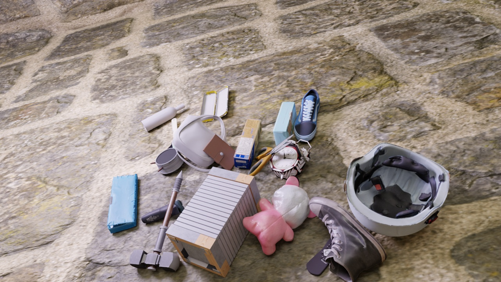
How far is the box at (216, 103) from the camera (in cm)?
156.1
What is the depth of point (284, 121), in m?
1.298
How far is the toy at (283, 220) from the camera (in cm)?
100.5
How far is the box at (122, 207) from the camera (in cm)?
123.4
